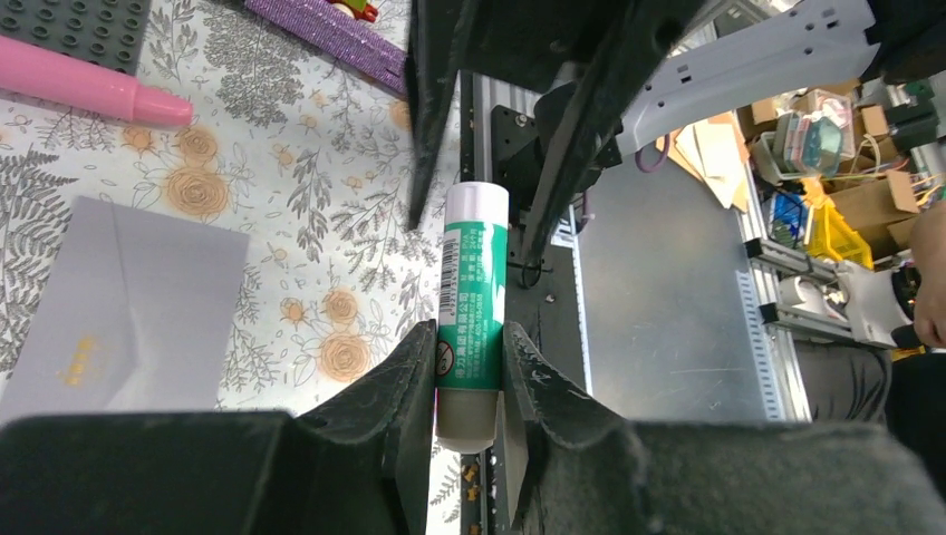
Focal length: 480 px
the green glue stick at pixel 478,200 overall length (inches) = 3.0
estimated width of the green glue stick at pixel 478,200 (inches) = 0.7
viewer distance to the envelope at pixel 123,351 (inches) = 12.4
